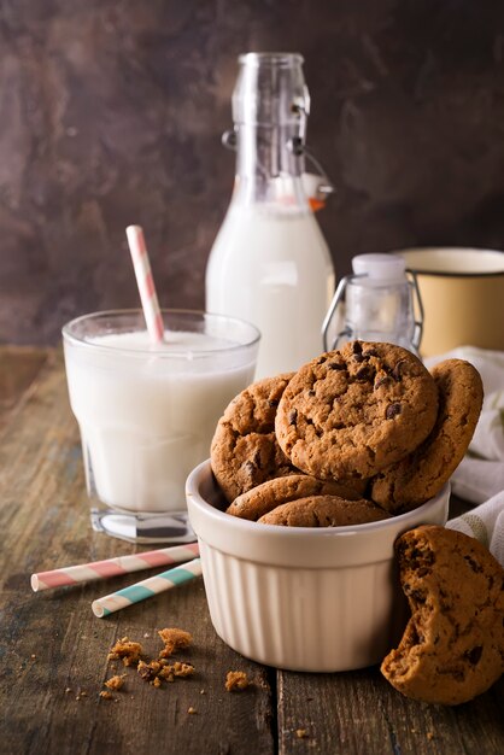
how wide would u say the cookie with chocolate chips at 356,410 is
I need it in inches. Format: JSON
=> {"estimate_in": 2}
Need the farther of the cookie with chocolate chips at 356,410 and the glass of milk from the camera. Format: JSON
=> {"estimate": "glass of milk"}
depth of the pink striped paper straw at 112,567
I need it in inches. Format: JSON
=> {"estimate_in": 24}
